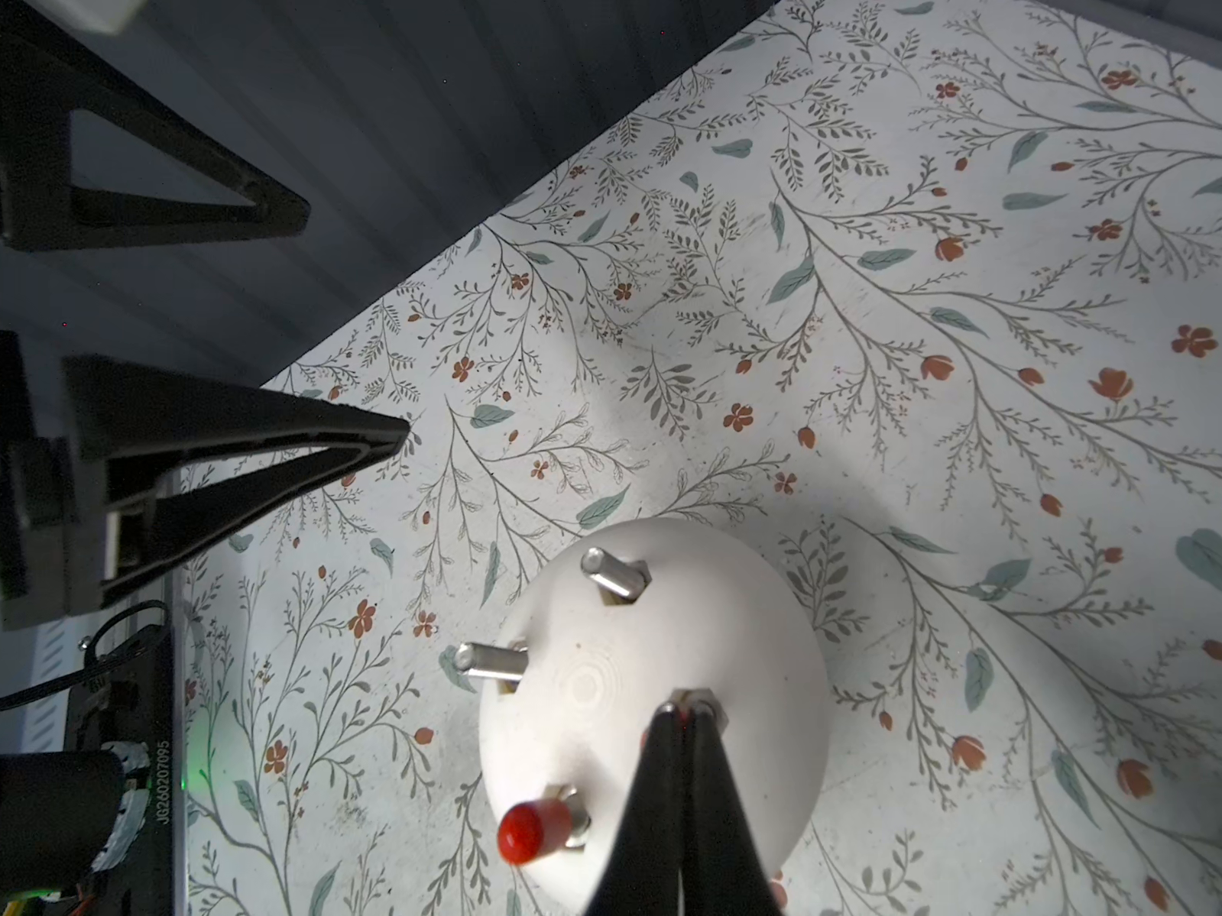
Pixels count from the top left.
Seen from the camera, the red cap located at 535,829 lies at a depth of 4.4 inches.
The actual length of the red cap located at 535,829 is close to 0.6 inches.
